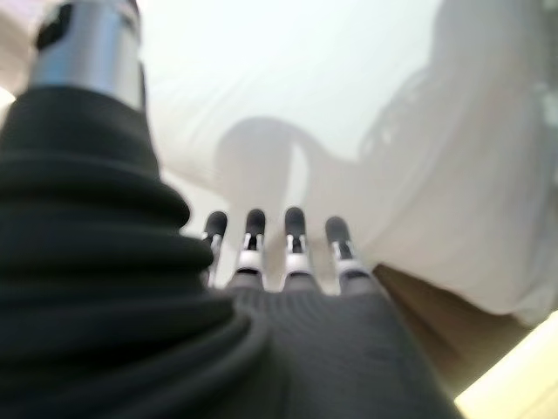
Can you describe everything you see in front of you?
My black robotic hand, with its dark-tipped metal and black fingers, reaches in from the bottom and left of the view. Beyond it is a large, pale white surface that looks like fabric, with soft shadows falling across it. There is a brown area and a pale yellowish patch at the lower right, and the picture is rather blurry.
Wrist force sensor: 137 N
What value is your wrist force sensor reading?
My wrist force sensor reads 137 N.
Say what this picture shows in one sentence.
A black and silver robotic hand is held over a large white surface that looks like cloth, with shadows cast on it.
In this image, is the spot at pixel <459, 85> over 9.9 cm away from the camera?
Yes.
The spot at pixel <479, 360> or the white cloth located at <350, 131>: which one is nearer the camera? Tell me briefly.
The white cloth located at <350, 131>.
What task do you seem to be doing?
Possibly handling a white cloth.
